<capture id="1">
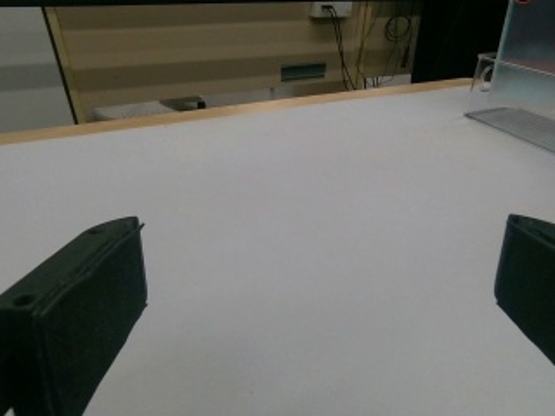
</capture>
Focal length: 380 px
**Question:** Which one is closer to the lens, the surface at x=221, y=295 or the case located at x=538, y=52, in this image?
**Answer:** surface at x=221, y=295

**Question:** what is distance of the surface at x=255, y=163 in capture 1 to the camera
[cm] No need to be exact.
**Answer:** 35

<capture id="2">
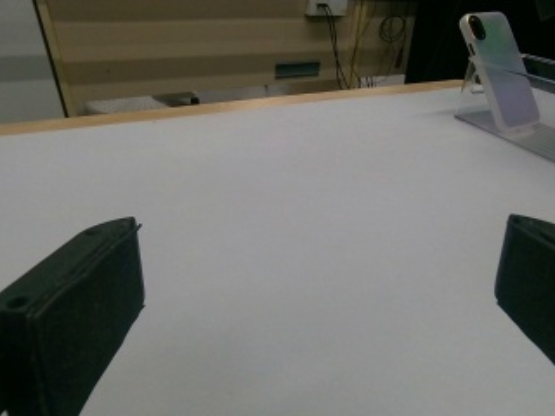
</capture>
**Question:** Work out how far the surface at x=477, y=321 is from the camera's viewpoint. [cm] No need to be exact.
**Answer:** 20

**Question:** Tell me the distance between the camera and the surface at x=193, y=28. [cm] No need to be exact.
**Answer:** 134

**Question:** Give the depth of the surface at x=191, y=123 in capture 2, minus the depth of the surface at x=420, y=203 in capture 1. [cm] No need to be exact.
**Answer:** 12

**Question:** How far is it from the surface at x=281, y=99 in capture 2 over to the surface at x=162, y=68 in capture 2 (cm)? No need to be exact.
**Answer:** 97

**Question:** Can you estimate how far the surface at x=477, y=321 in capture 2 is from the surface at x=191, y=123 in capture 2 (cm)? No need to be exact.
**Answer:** 34

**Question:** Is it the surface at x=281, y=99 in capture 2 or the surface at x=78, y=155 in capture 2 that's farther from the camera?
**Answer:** surface at x=281, y=99 in capture 2

